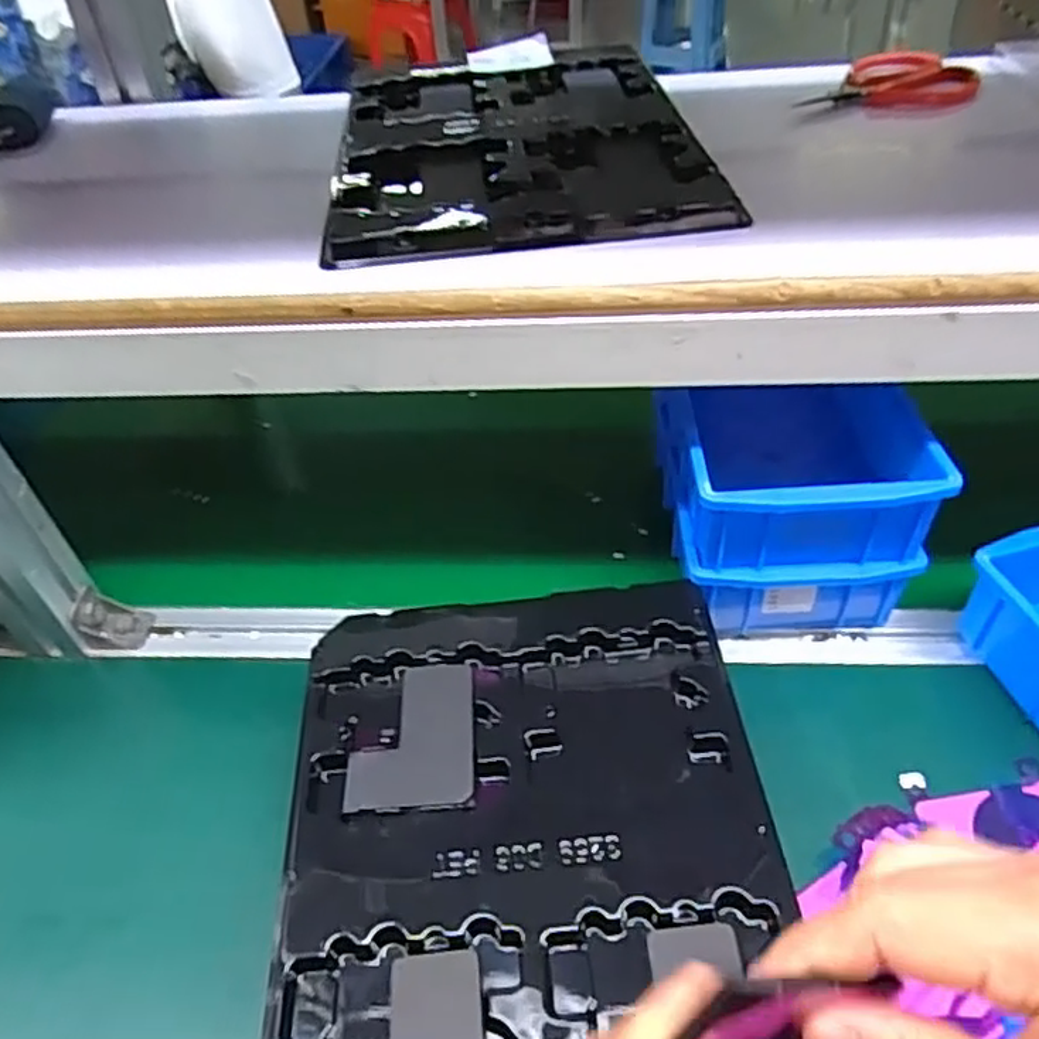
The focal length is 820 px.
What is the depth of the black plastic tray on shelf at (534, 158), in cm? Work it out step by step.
Edge pixels: (320, 252), (746, 209)
True size across the line of sight: about 26.2 cm
Size in pixels = sqrt((746 - 320)^2 + (252 - 209)^2) = 428 px
Depth = focal length * true size / size in pixels = 820 * 26.2 / 428 = 50.2 cm
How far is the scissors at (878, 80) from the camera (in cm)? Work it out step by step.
Edge pixels: (803, 100), (973, 99)
True size across the line of sight: about 11.2 cm
Size in pixels = sqrt((973 - 803)^2 + (100 - 99)^2) = 170 px
Depth = focal length * true size / size in pixels = 820 * 11.2 / 170 = 54.0 cm
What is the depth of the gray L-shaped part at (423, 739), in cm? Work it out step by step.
Edge pixels: (409, 669), (408, 809)
True size across the line of sight: about 7.0 cm
Size in pixels = sqrt((409 - 408)^2 + (809 - 669)^2) = 140 px
Depth = focal length * true size / size in pixels = 820 * 7.0 / 140 = 41.0 cm
